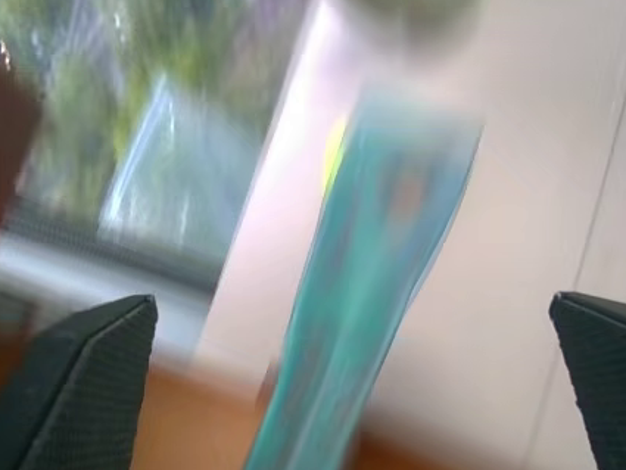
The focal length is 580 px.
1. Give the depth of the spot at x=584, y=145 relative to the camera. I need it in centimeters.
34.1 centimeters
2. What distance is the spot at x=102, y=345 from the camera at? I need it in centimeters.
7.8 centimeters
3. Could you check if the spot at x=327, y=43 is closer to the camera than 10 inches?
no
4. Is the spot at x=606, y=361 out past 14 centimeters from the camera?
no
